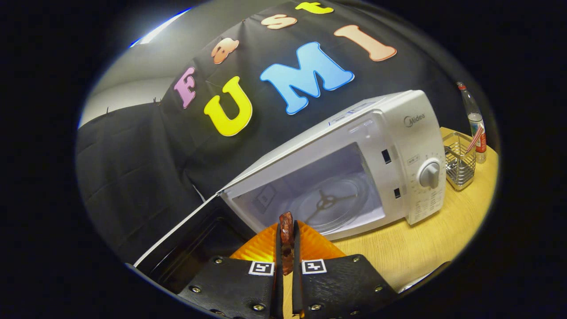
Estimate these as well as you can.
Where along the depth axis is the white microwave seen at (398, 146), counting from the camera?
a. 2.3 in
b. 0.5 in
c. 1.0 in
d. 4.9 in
d
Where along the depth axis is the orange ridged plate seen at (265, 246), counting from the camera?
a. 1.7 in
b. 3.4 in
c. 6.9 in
b
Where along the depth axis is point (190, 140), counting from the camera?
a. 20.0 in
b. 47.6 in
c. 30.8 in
c
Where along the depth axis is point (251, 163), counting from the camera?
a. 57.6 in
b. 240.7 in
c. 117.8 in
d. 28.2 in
d
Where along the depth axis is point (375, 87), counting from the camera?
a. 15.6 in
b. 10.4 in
a
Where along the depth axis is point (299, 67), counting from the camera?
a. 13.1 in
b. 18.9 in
b
